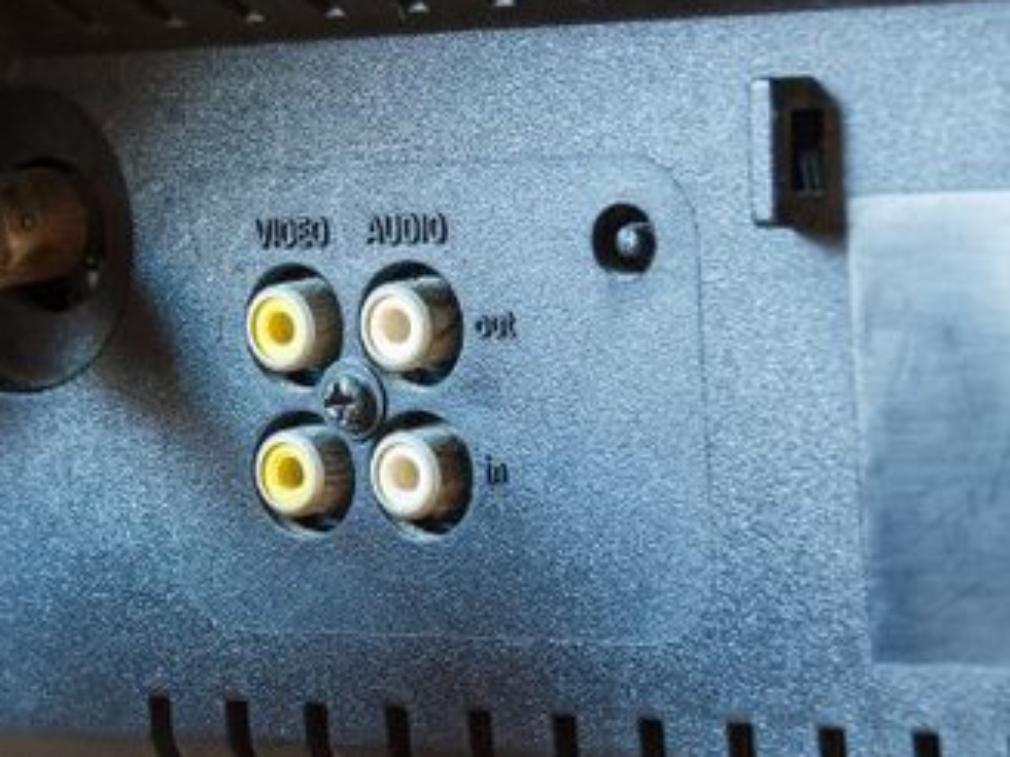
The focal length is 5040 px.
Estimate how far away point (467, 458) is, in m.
0.446
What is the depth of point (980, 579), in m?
0.420
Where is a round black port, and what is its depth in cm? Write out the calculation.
Location: (57, 307)
Edge pixels: (32, 390), (54, 94)
Apparent size = sqrt((54 - 32)^2 + (390 - 94)^2) = 297 px
True size: about 2.8 cm
Distance = focal length * true size / apparent size = 5040 * 2.8 / 297 = 47.5 cm
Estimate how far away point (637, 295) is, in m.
0.437
